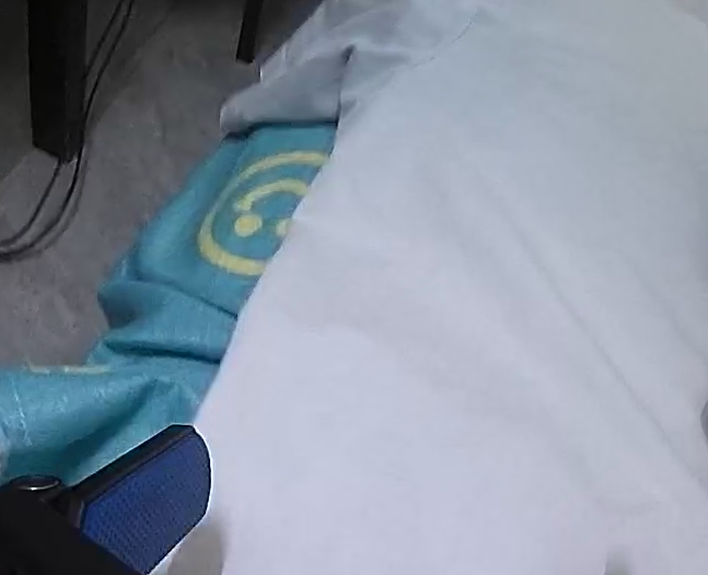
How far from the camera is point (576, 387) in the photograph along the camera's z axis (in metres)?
0.27

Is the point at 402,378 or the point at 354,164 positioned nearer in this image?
the point at 402,378

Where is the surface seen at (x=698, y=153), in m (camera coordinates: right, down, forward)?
(0.167, -0.065, 0.369)

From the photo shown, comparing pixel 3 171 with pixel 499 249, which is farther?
pixel 3 171

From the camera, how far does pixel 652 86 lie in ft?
1.31

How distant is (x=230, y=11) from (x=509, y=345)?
0.92 metres

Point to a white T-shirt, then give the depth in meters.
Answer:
(499, 222), 0.312 meters

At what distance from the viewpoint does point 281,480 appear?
222 millimetres

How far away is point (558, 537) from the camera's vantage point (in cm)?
22.8

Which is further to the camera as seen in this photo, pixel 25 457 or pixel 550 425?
pixel 550 425

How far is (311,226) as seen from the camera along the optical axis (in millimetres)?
297

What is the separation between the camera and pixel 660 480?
24.6 cm

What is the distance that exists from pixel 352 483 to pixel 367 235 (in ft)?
0.33

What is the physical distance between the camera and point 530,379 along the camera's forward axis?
0.27 meters

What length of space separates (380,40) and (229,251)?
0.429 feet

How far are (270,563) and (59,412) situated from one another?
0.07m

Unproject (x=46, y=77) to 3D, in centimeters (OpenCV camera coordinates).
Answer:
(-32.1, -20.9, 78.1)

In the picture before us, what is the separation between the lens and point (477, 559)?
0.22m
